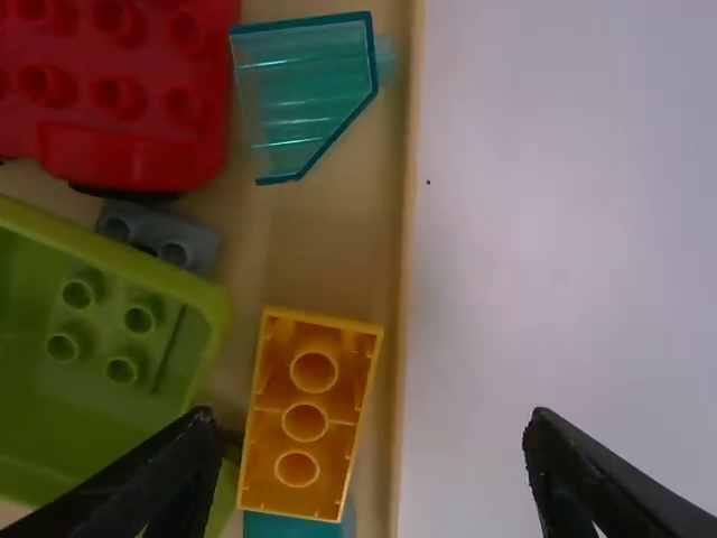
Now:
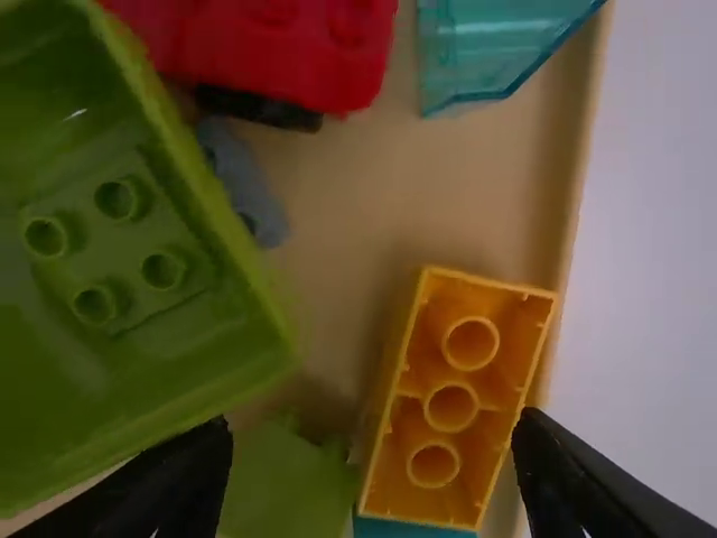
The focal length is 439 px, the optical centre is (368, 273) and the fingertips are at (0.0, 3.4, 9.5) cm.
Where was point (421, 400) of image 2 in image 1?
[279, 416]
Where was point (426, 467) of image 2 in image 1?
[291, 471]
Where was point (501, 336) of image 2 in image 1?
[339, 365]
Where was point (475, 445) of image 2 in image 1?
[332, 453]
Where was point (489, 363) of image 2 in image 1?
[332, 387]
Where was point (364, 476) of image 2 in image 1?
[238, 477]
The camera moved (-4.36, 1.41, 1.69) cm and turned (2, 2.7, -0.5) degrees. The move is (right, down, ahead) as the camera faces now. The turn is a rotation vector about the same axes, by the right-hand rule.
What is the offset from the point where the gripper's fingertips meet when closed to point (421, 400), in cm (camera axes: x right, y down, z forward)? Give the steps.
Same point in image 1: (279, 416)
Lens distortion: small
Without the rotation = (279, 416) rotated by (-2, -2.7, 0.5) degrees = (255, 434)
Shift in x = 255 − 421 = -166 px
Pixels from centre = 255 − 368 = -113 px
Depth = (focal length × move right − pixels from centre × move ahead) / shift = (439 × (-4.36) − (-113) × 1.69) / (-166) = (-1914.04 − (-190.97)) / (-166) = -1723.07 / (-166) = 10.4 cm
Right of the camera = (x − centre x) × depth / focal length = (421 − 368) × 10.4 / 439 = 1.3 cm
Down from the camera = (y − centre y) × depth / focal length = (400 − 273) × 10.4 / 439 = 3.0 cm
Offset = (right, down, depth) − fingertips = (1.3, 3.0, 10.4) − (0.0, 3.4, 9.5) = (1.3, -0.4, 0.9) cm
Between the fingers? maybe
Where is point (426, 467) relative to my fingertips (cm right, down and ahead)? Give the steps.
Same point in image 1: (291, 471)
Lens distortion: small
Without the rotation = (291, 471) rotated by (-2, -2.7, 0.5) degrees = (266, 491)
Shift in x = 266 − 426 = -160 px
Pixels from centre = 266 − 368 = -102 px
Depth = (focal length × move right − pixels from centre × move ahead) / shift = (439 × (-4.36) − (-102) × 1.69) / (-160) = (-1914.04 − (-172.38)) / (-160) = -1741.66 / (-160) = 10.9 cm
Right of the camera = (x − centre x) × depth / focal length = (426 − 368) × 10.9 / 439 = 1.4 cm
Down from the camera = (y − centre y) × depth / focal length = (467 − 273) × 10.9 / 439 = 4.8 cm
Offset = (right, down, depth) − fingertips = (1.4, 4.8, 10.9) − (0.0, 3.4, 9.5) = (1.4, 1.4, 1.4) cm
Between the fingers? no
